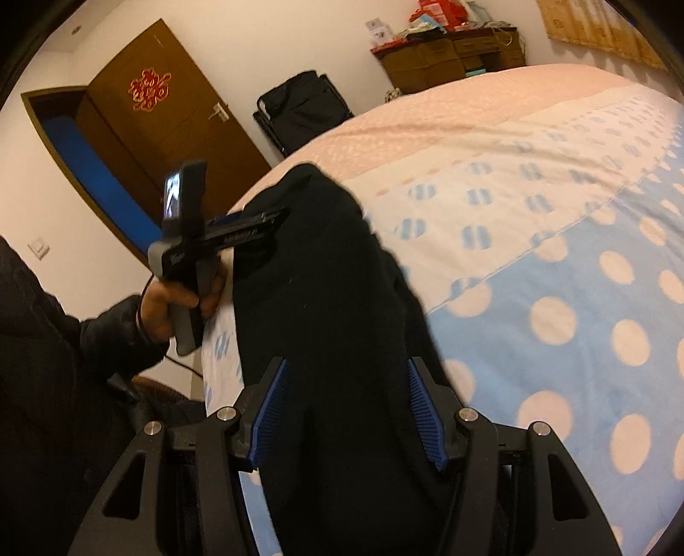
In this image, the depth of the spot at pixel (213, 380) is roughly 9 inches.
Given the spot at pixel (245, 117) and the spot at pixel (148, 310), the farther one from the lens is the spot at pixel (245, 117).
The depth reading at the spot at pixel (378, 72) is 59 inches.
